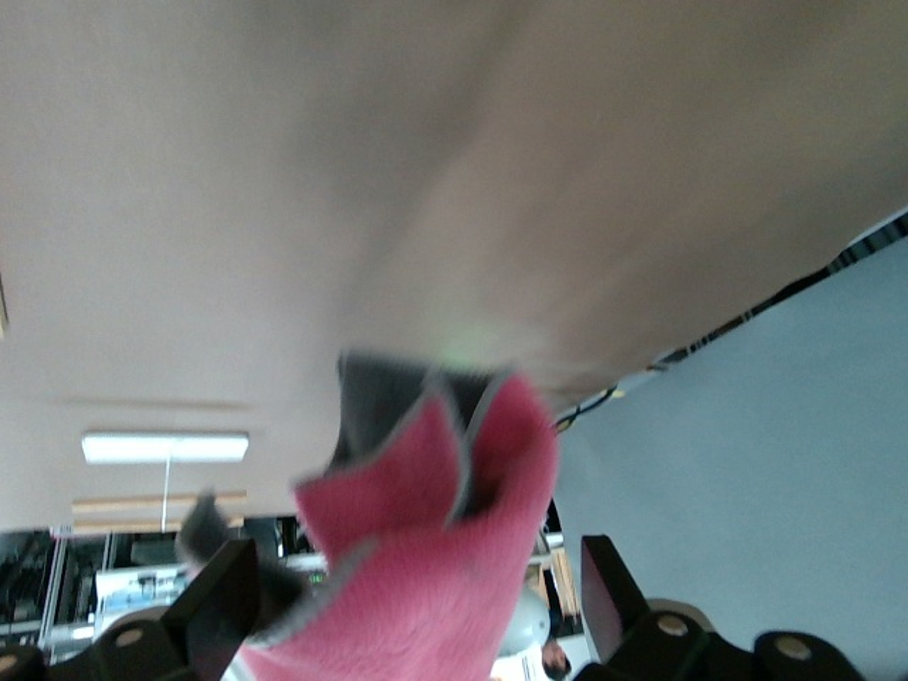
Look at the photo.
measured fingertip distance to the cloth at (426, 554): 1.2 centimeters
